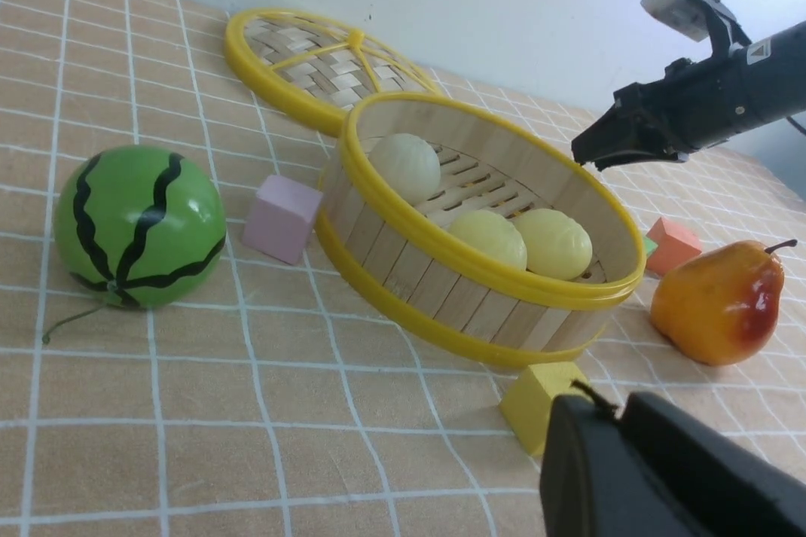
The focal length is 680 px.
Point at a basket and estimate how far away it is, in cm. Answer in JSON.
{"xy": [509, 317], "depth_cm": 38.6}
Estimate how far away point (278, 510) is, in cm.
27.6
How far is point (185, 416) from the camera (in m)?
0.29
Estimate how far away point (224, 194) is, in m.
0.44
